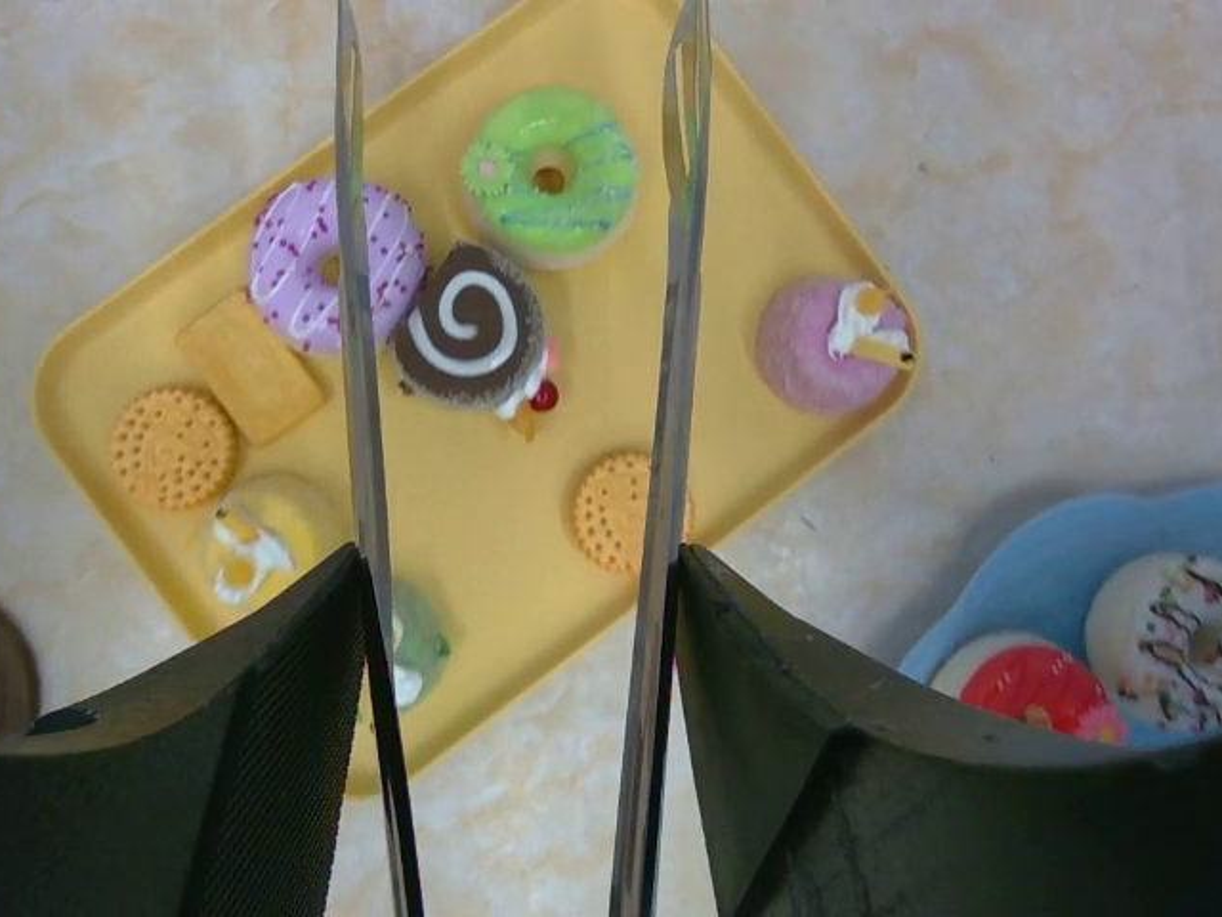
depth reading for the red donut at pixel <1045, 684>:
0.309 m
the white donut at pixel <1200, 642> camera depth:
0.306 m
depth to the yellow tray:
0.340 m
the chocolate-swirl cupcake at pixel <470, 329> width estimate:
0.054 m
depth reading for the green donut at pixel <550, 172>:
0.310 m
